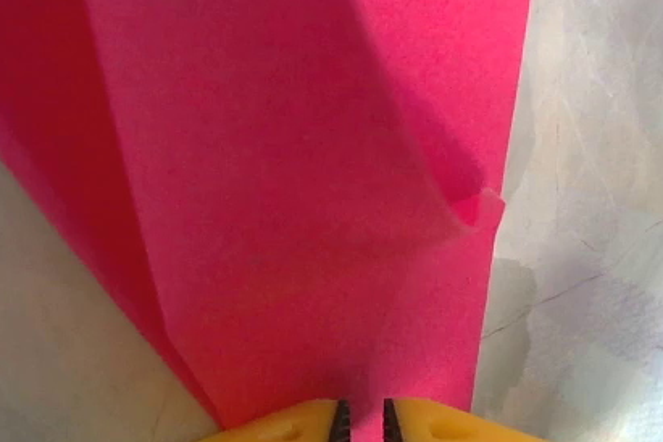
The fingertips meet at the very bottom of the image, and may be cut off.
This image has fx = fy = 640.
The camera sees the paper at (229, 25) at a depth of 6.0cm.
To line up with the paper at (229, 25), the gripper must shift left.
